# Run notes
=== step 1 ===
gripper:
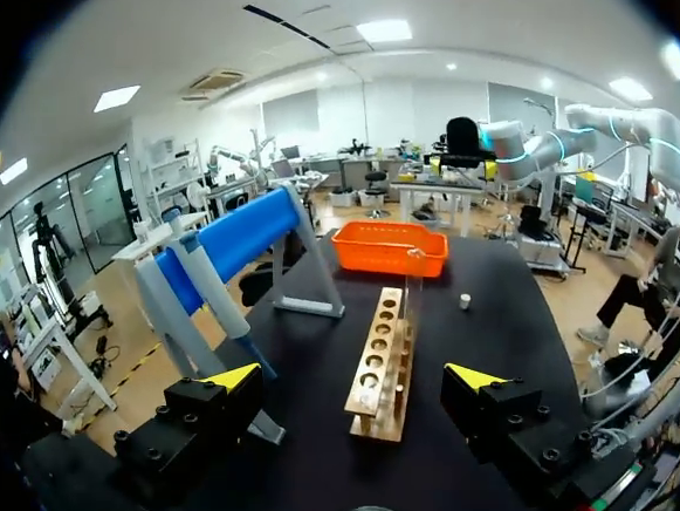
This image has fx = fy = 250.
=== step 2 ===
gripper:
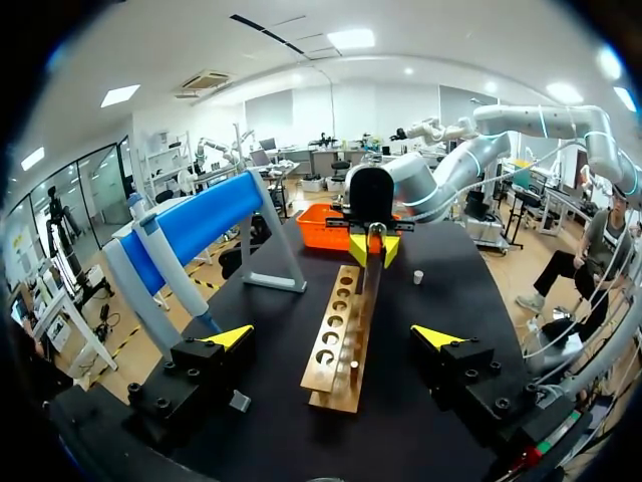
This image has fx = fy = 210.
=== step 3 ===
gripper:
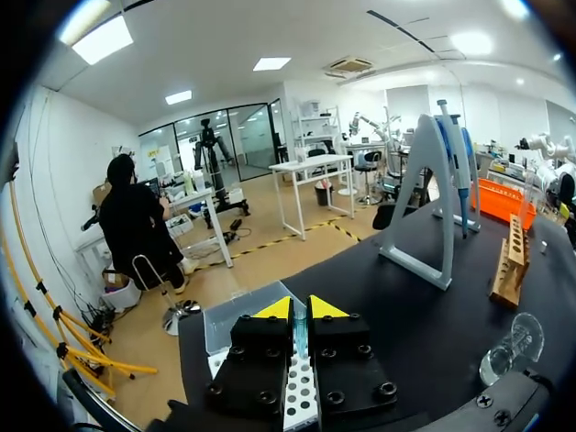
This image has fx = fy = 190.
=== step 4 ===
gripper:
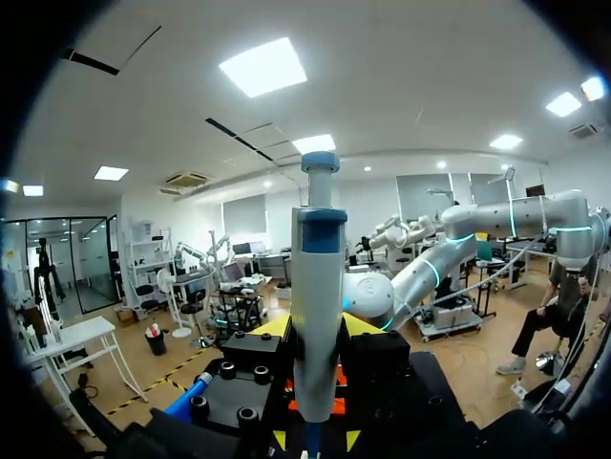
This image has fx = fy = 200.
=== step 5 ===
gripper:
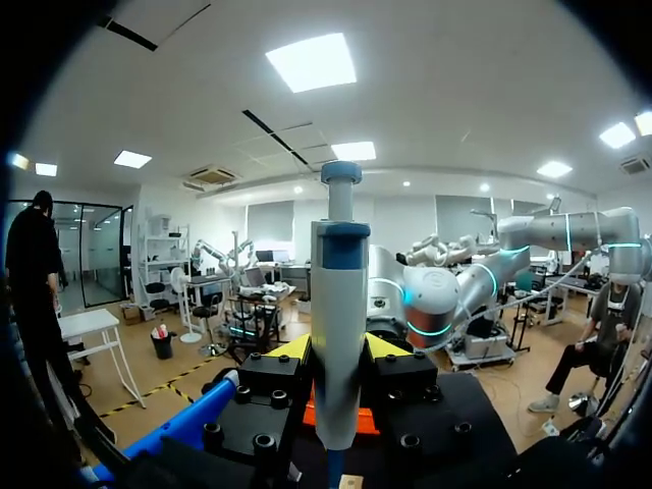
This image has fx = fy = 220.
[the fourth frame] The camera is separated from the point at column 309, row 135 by 2.62 metres.
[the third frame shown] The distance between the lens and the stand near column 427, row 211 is 0.50 metres.
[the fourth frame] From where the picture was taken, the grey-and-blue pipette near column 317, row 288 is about 0.08 metres away.
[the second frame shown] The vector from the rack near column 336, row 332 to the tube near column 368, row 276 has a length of 0.09 metres.
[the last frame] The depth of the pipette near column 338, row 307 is 0.08 metres.
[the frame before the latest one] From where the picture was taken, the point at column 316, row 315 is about 0.08 metres away.
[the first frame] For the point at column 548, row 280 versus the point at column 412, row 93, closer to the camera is the point at column 548, row 280.
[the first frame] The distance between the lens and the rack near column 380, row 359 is 0.30 metres.
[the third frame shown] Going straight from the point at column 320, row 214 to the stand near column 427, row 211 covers 2.05 metres.
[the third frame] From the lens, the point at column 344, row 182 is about 3.60 metres away.
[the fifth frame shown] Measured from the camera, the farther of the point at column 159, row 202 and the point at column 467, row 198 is the point at column 467, row 198.
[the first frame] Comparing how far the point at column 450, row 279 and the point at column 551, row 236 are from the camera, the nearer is the point at column 450, row 279.
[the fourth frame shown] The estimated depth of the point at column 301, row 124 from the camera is 2.28 metres.
